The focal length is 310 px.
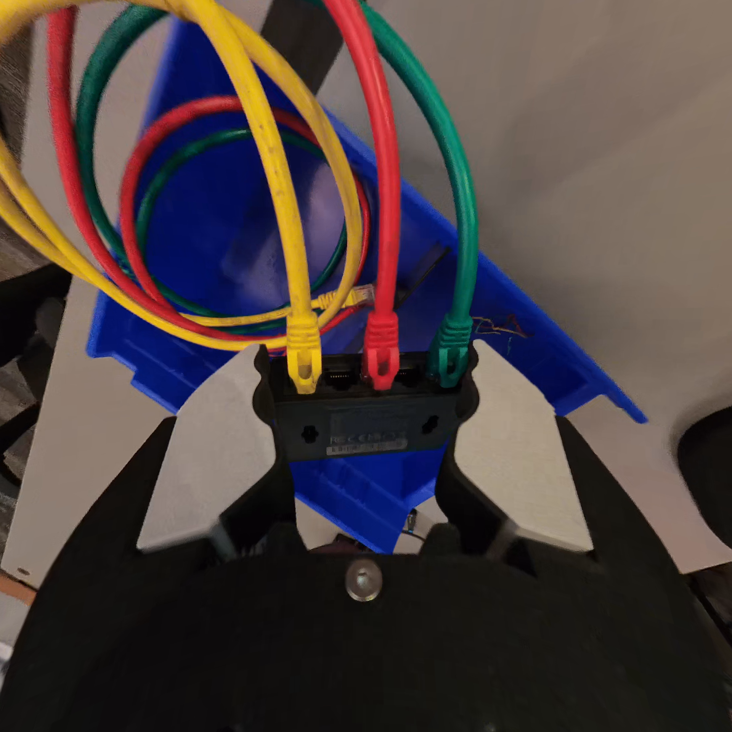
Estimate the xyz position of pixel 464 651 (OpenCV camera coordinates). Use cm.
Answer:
(1.3, 3.9, 4.2)

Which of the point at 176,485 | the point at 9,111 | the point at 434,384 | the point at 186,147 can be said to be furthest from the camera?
the point at 9,111

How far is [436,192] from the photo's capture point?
0.712 ft

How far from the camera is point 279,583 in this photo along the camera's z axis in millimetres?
48

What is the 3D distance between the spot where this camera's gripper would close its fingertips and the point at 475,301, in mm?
138

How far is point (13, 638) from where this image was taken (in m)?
1.107

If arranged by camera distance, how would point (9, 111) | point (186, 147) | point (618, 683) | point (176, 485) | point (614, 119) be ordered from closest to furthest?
point (618, 683) < point (176, 485) < point (186, 147) < point (614, 119) < point (9, 111)

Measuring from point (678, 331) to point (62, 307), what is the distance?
76.7 centimetres

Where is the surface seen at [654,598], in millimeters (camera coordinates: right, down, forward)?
(47, 38, 50)

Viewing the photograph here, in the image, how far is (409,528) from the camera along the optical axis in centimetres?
45.4

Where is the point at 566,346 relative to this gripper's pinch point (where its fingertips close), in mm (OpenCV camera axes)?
(99, 1, 9)

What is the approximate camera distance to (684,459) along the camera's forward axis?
0.871ft

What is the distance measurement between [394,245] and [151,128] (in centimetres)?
12.1

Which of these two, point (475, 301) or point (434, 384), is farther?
point (475, 301)

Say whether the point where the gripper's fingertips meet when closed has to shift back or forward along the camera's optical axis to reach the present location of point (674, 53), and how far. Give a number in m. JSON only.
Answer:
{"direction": "forward", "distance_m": 0.023}

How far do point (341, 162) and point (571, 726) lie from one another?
0.126 metres

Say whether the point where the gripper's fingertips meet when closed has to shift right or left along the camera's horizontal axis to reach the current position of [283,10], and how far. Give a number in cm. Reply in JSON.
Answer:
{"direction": "left", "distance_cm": 5.1}

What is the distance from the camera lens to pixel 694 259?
8.13 inches

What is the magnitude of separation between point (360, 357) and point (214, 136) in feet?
0.443

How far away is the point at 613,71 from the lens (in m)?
0.173

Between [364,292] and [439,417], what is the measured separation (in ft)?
0.440

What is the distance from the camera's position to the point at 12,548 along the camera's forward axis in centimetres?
81.8

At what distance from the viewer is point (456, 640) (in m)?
0.043

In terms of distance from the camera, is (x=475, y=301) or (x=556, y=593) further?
(x=475, y=301)

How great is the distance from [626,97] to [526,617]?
265 millimetres

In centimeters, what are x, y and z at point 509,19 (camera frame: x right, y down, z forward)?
(8.0, -19.3, 17.1)

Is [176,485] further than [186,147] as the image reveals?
No
